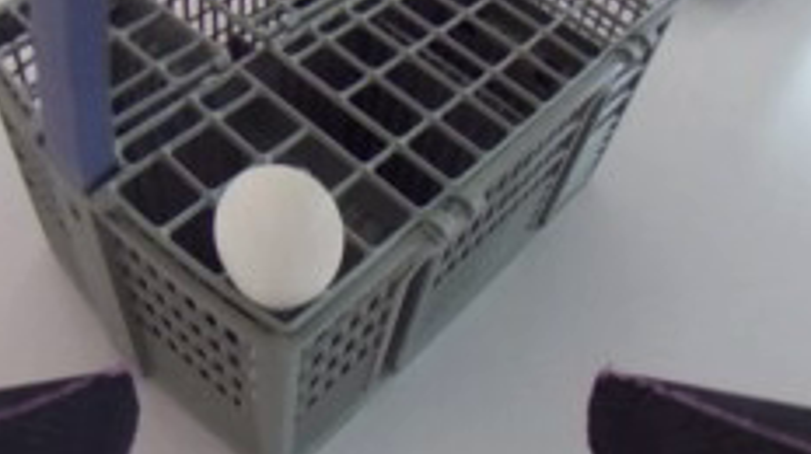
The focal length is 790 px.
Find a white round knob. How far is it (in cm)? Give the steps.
Position in the image: (281, 235)
Endpoints: (214, 239), (344, 239)
Apparent size = 344 - 214 = 130 px
Physical size ≈ 2.8 cm
Distance from the camera = focal length × physical size / apparent size = 790 × 2.8 / 130 = 17.0 cm
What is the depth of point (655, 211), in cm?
36.3
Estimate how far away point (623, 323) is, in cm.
32.3
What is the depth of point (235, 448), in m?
0.270
